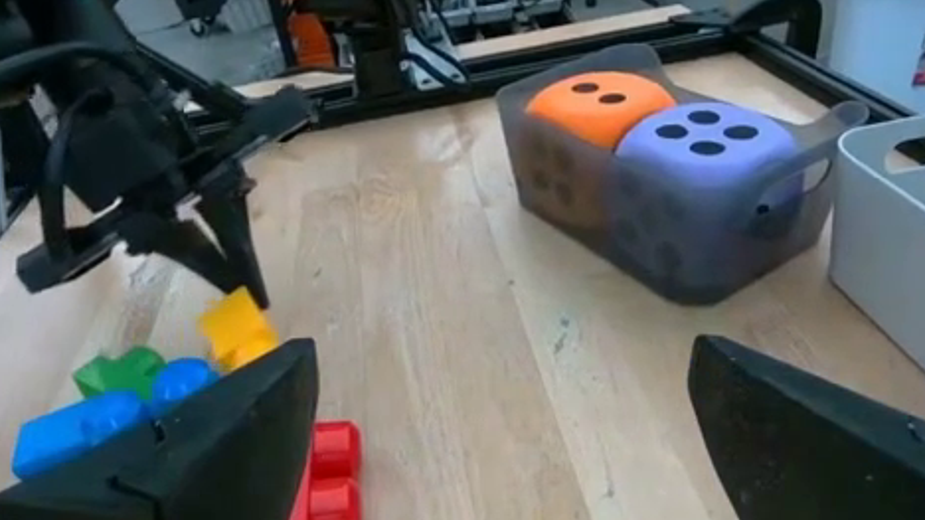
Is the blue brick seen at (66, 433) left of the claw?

Yes

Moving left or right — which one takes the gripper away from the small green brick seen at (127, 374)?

Right

